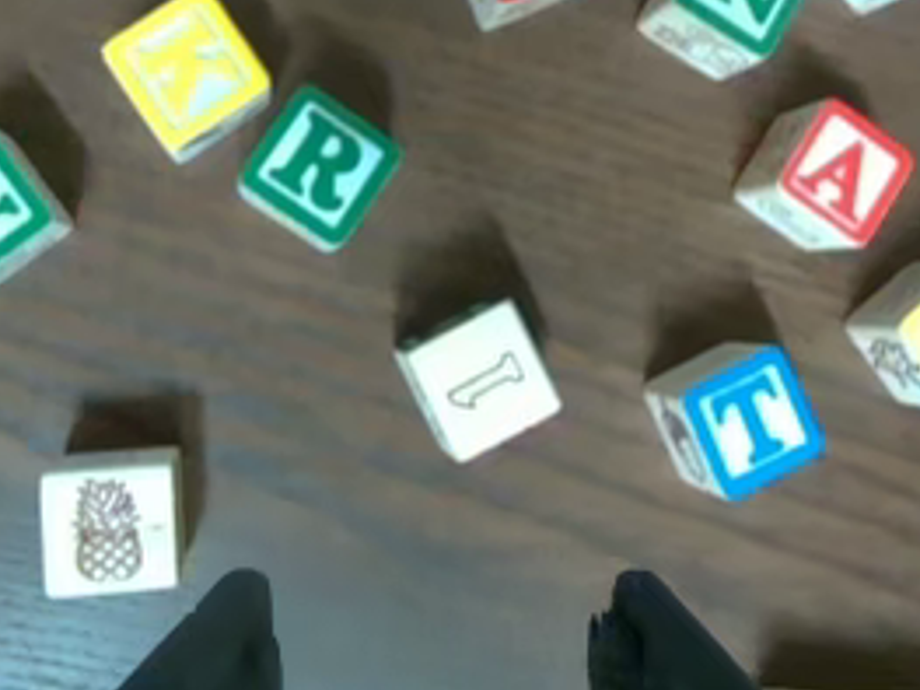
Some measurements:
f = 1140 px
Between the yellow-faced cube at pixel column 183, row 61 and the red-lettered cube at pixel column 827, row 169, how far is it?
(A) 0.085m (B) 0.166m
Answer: (B)
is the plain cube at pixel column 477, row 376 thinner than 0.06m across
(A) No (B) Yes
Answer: (B)
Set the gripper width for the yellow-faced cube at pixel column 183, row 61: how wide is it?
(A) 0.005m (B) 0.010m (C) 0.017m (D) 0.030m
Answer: (D)
